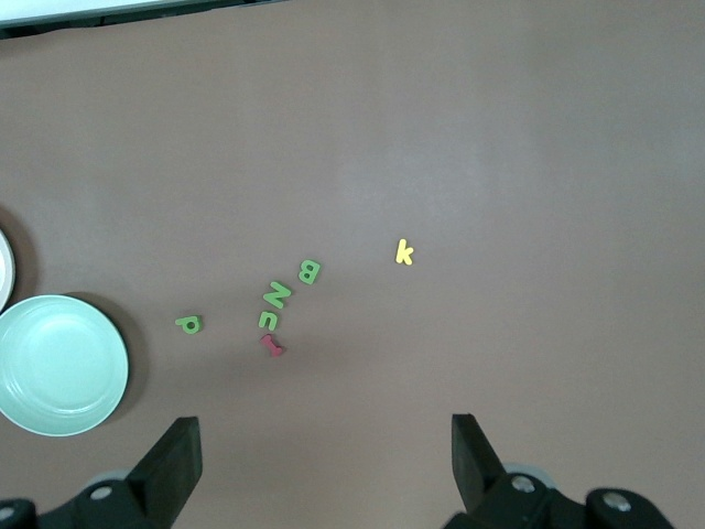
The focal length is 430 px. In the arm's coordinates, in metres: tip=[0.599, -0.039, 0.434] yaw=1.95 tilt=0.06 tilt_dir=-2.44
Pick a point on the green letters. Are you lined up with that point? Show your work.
Green letters: pixel (275, 294)
Where the gripper would land: (349, 288)
Offset right in the picture ~ -0.104 m
Offset up in the picture ~ -0.007 m
Picture right, in the arm's axes = (cos(yaw), sin(yaw)) = (cos(1.95), sin(1.95)) = (-0.370, 0.929)
Picture up, in the arm's axes = (-sin(yaw), cos(yaw)) = (-0.929, -0.370)
Move = offset right * picture right + offset up * picture up = -0.104 * (-0.370, 0.929) + (-0.007) * (-0.929, -0.370) = (0.045, -0.094) m
New position = tip + move = (0.599, -0.039) + (0.045, -0.094) = (0.644, -0.133) m
Length of the move = sqrt(0.045**2 + (-0.094)**2) = 0.104 m
Lined up (within 0.02 m)? 0.104 >= 0.02, so no
